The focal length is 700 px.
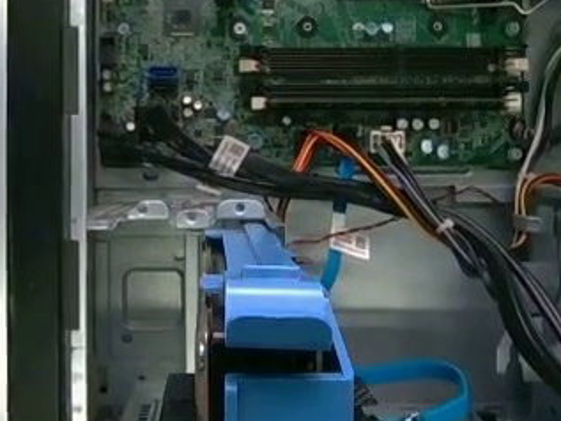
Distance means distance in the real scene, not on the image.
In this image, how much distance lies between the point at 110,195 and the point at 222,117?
8.0 centimetres

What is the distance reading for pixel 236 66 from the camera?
15.63 inches

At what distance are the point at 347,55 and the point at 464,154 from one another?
3.48 inches

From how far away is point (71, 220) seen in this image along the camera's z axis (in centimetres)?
24.7

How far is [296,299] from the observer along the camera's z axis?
5.00 inches

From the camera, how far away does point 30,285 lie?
24.0 cm

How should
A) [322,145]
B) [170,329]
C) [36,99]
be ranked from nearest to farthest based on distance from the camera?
1. [36,99]
2. [322,145]
3. [170,329]

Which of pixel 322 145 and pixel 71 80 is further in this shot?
pixel 322 145

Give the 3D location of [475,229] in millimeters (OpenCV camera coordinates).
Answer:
(96, 8, 359)

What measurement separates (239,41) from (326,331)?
30.0cm

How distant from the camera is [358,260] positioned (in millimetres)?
431

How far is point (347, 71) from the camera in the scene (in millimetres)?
395

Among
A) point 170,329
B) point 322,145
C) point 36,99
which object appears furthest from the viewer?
point 170,329

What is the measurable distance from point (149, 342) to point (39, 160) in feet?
0.674

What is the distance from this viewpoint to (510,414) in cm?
43.7

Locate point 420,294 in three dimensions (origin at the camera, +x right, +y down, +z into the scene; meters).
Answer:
(0.083, 0.049, 0.435)

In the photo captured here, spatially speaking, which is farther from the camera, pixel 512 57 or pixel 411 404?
pixel 411 404

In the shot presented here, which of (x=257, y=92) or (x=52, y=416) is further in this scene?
(x=257, y=92)

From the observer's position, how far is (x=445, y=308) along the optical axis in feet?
1.431

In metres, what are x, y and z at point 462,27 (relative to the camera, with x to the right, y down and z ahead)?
(0.105, -0.106, 0.406)

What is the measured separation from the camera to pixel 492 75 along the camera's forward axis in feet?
1.318

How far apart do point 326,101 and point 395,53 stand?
5.0cm

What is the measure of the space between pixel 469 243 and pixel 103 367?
219 millimetres
